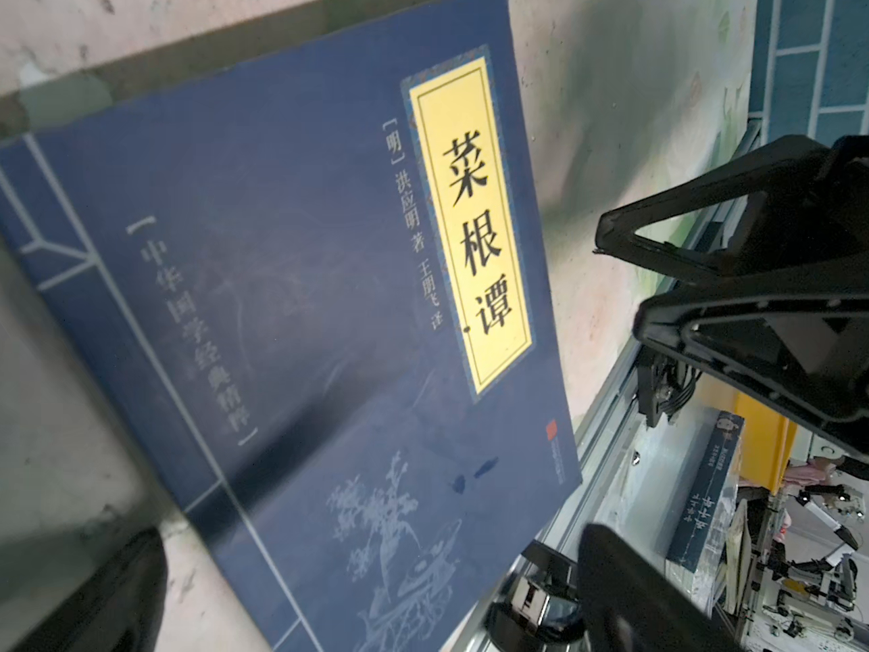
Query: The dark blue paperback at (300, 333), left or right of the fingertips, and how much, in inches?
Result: That's 0.6 in to the left.
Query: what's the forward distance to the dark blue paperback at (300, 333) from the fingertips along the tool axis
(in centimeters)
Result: Approximately 2.3 cm.
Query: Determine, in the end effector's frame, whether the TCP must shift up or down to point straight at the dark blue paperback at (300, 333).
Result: The gripper should go up.
